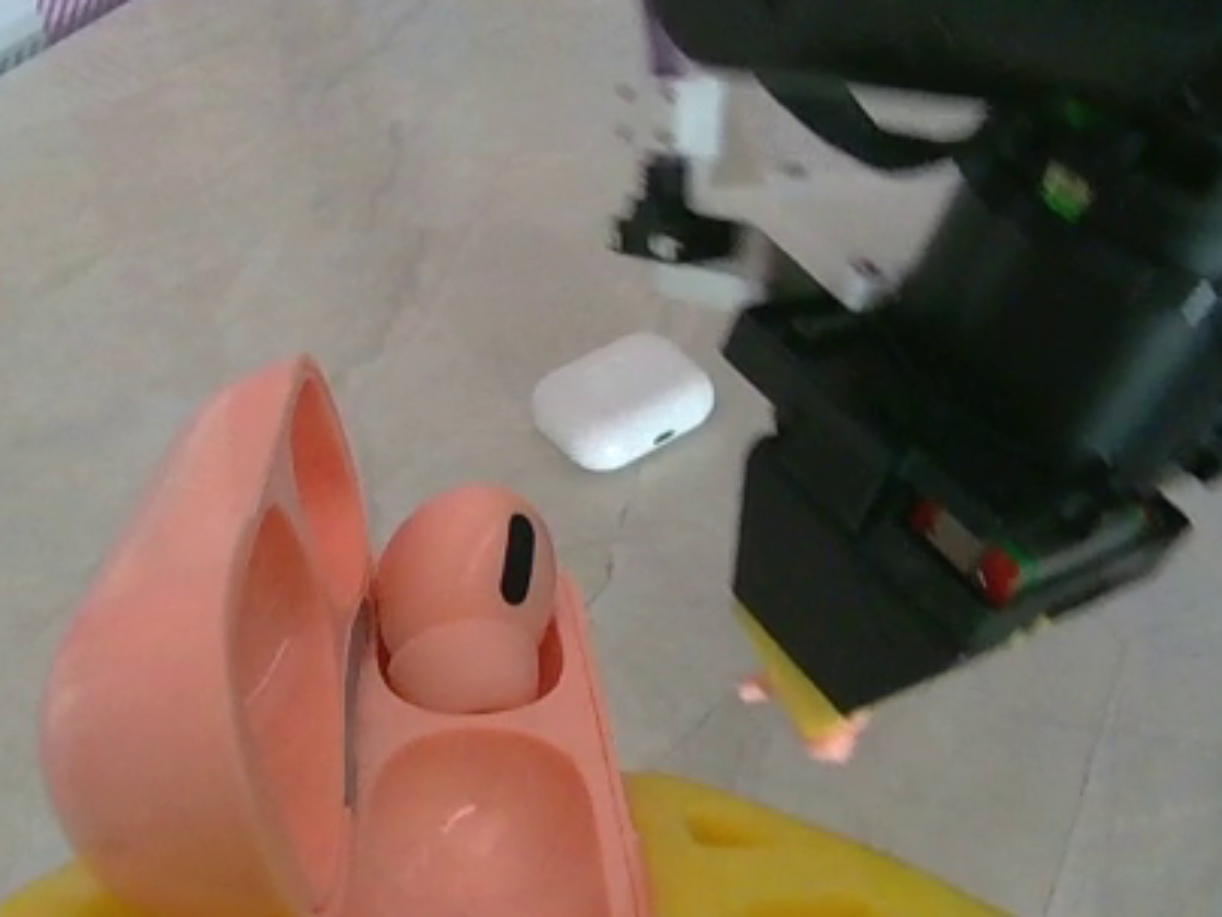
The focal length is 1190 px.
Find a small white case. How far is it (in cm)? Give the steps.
Position in the image: (618, 404)
Edge pixels: (550, 438), (696, 365)
Size in the image = √((696 − 550)² + (438 − 365)²) = 163 px
Actual size ≈ 5.8 cm
Distance from the camera = focal length × actual size / size in the image = 1190 × 5.8 / 163 = 42.3 cm
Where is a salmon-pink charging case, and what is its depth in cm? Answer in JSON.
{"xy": [240, 773], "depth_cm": 5.8}
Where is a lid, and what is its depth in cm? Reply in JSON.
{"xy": [195, 700], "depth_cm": 5.9}
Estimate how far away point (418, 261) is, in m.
0.506
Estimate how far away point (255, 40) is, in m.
0.684
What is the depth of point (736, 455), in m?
0.407
